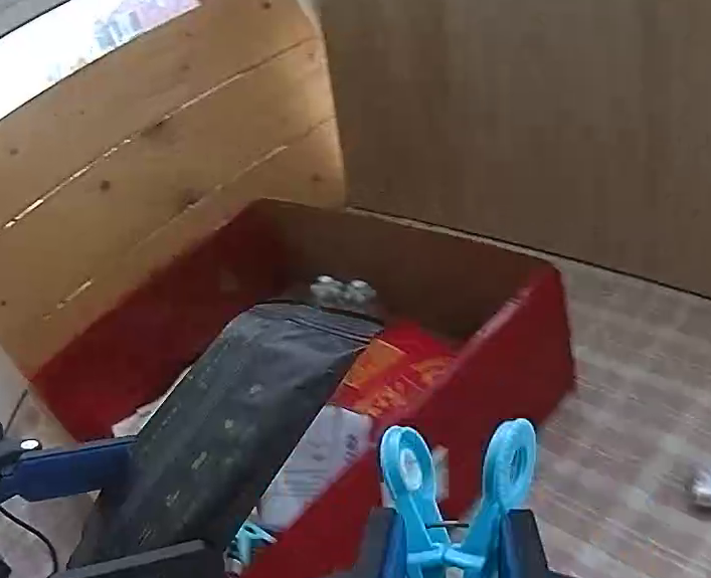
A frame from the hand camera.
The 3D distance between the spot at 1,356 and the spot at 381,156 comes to 41 cm.
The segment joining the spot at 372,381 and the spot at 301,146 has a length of 36 cm.
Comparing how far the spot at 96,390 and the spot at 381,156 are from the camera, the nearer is the spot at 96,390.
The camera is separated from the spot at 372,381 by 35 cm.
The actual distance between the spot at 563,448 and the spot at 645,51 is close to 25 cm.
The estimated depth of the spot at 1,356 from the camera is 53 cm.
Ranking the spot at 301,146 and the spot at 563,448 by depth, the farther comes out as the spot at 301,146.
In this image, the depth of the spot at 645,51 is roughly 34 cm.
